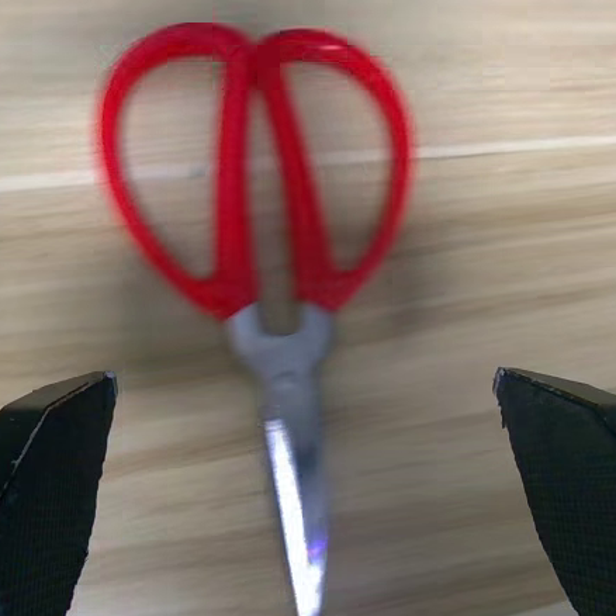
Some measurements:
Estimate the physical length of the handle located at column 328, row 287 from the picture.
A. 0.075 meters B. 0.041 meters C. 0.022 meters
A.
